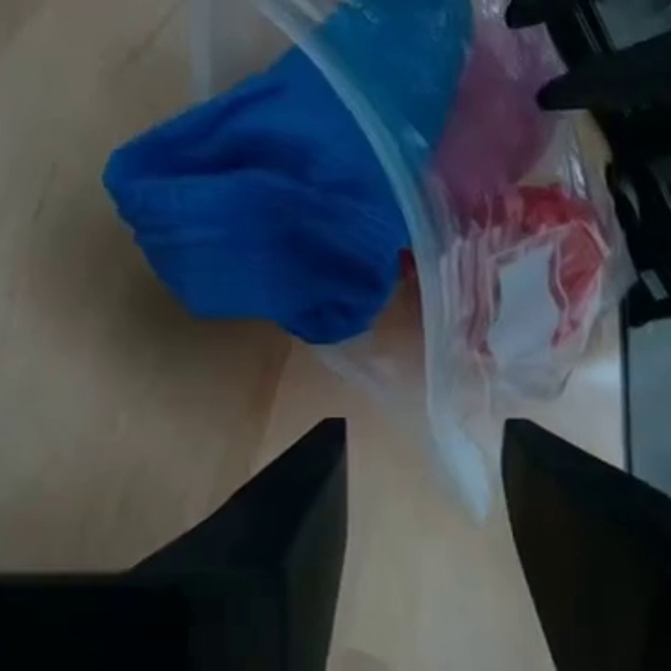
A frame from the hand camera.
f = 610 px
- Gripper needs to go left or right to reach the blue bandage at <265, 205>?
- left
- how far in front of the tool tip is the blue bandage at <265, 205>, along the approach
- 1.6 cm
